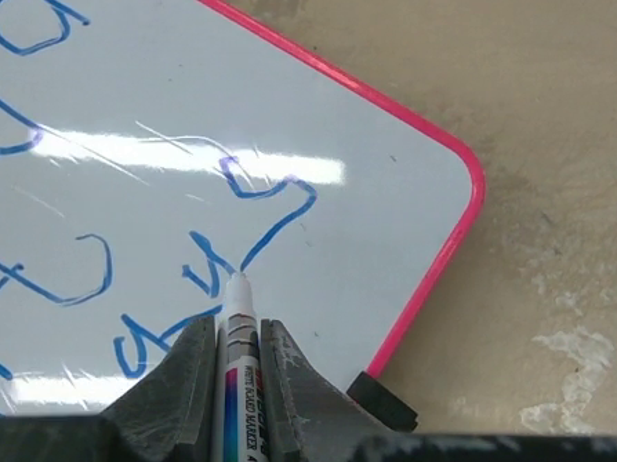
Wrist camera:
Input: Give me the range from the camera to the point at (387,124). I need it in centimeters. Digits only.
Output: 28.0
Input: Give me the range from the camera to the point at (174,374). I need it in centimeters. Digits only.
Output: 10.0
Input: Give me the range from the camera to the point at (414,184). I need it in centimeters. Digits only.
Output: 27.7
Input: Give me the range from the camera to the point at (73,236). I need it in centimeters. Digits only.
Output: 26.5
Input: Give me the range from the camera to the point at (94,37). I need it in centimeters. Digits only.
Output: 26.7
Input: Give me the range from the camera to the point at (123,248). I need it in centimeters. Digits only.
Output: 26.7
